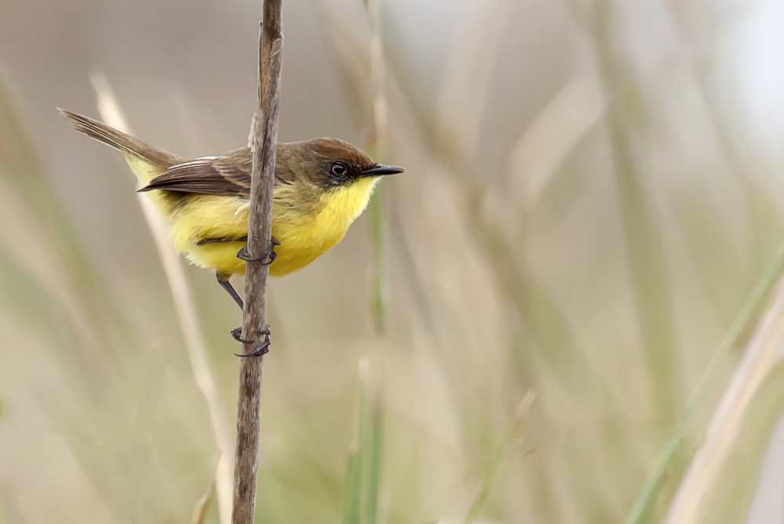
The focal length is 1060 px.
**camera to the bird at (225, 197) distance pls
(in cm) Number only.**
30.6

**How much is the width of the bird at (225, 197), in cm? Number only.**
4.6

